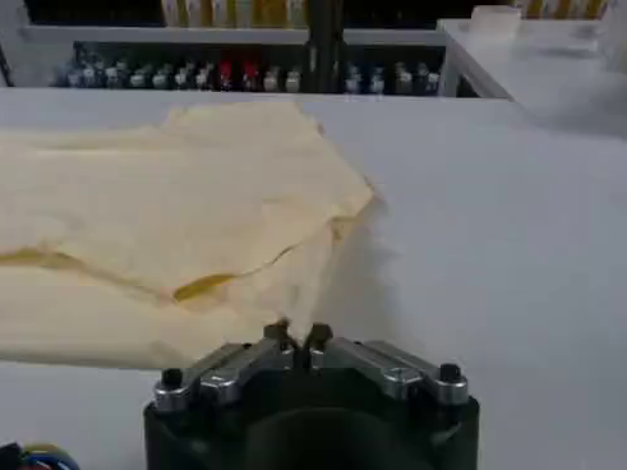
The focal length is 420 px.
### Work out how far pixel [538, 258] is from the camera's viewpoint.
32.4 cm.

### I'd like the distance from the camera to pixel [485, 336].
26.2 cm.

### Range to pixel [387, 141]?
48.0 cm.

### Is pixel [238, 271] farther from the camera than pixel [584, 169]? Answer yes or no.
No.

